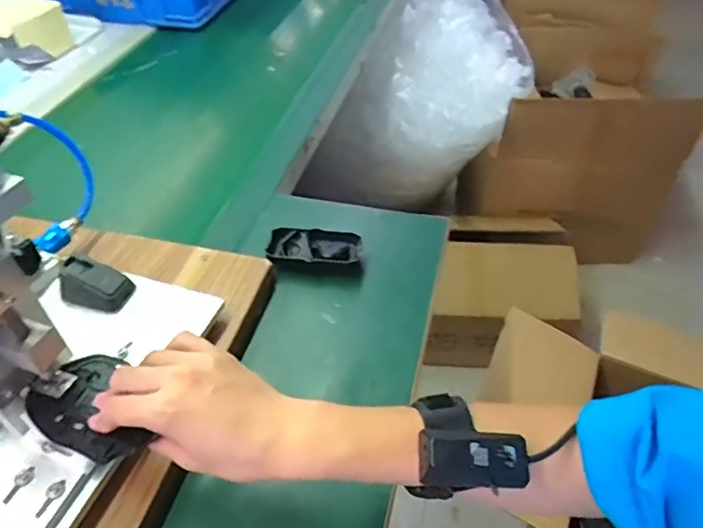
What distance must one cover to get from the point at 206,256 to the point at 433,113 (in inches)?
31.40

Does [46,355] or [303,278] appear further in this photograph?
[303,278]

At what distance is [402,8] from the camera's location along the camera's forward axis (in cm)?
138.0

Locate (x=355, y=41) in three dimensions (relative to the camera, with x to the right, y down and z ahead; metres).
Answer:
(0.008, -0.476, 1.149)

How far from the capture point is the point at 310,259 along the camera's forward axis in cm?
63.1

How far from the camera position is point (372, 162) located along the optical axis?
4.795ft

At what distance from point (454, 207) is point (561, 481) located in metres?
1.435

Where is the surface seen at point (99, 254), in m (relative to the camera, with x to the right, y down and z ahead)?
(-0.294, -0.012, 0.638)

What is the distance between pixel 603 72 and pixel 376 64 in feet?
4.114

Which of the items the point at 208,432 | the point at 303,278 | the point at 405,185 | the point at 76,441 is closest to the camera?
the point at 208,432

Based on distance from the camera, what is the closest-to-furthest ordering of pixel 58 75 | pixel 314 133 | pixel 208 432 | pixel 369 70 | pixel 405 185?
pixel 208 432, pixel 314 133, pixel 58 75, pixel 369 70, pixel 405 185

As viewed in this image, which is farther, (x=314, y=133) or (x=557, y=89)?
(x=557, y=89)

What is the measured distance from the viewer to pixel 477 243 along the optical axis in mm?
1354

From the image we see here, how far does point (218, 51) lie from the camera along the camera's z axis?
1.196 metres

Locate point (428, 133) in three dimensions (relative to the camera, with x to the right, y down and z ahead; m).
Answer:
(0.183, -0.308, 1.279)

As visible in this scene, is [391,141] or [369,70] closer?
[369,70]

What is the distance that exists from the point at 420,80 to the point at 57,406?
3.619ft

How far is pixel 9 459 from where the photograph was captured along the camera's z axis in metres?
0.432

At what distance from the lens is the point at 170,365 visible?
1.275ft

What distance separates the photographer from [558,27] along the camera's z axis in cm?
171.7

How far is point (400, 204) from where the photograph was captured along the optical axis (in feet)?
5.318

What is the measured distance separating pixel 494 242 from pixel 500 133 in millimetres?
279

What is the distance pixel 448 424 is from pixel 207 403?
0.168 meters
